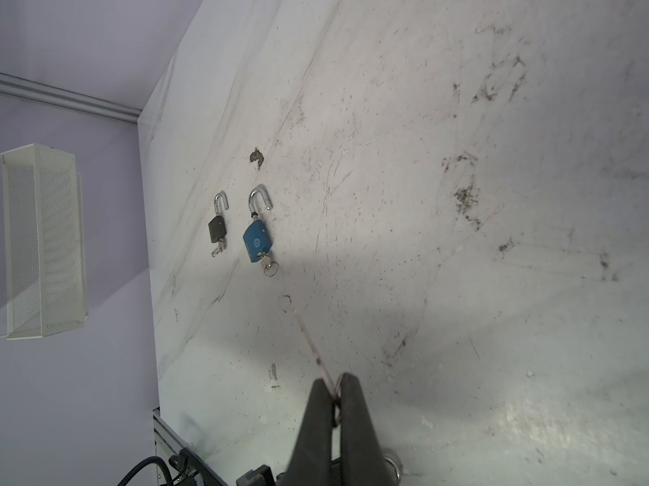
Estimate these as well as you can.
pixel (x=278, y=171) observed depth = 31.3 cm
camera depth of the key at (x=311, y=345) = 28.6 cm
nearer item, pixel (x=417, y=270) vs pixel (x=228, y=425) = pixel (x=417, y=270)
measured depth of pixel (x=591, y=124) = 13.2 cm
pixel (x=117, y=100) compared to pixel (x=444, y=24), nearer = pixel (x=444, y=24)
